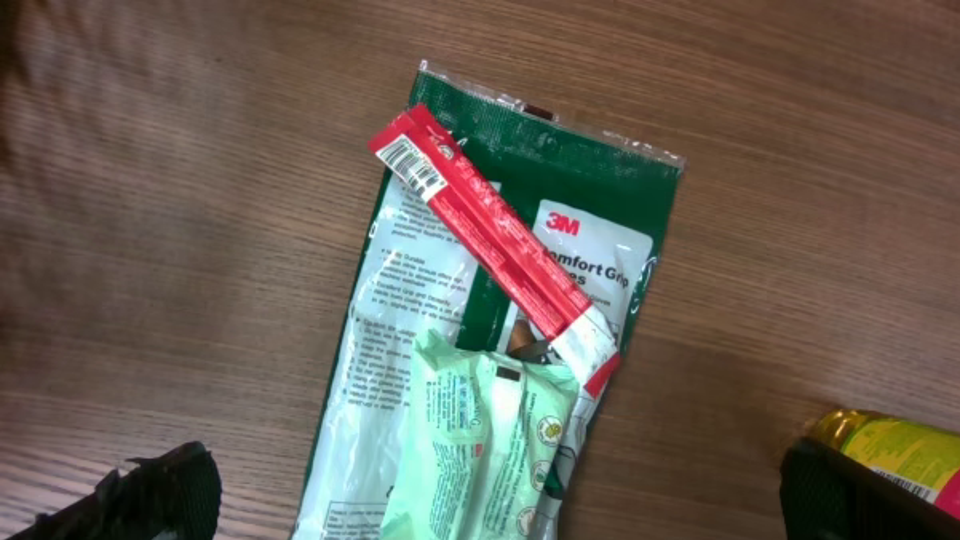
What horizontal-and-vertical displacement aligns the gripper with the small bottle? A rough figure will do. 18 cm right, 9 cm down.
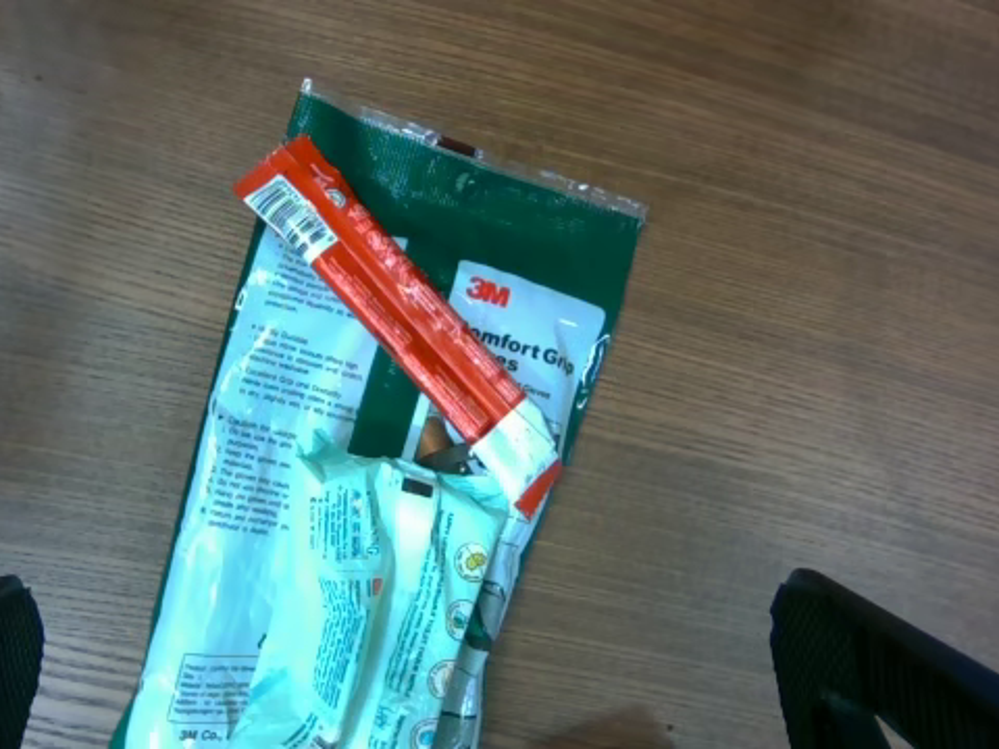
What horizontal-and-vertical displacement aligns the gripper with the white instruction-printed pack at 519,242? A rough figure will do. 4 cm right, 0 cm up.
